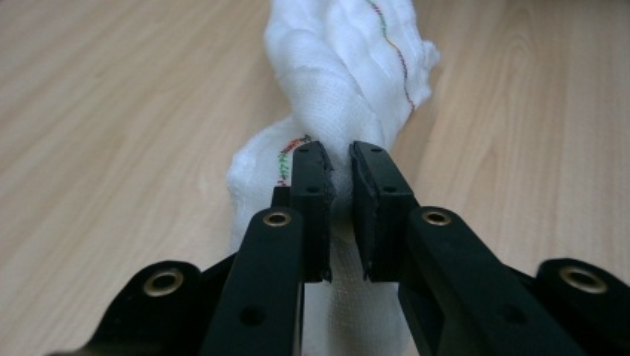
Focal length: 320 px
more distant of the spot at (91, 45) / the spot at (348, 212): spot at (91, 45)
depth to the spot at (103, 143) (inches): 8.8
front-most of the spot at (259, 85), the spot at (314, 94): spot at (314, 94)
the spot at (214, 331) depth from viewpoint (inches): 1.9
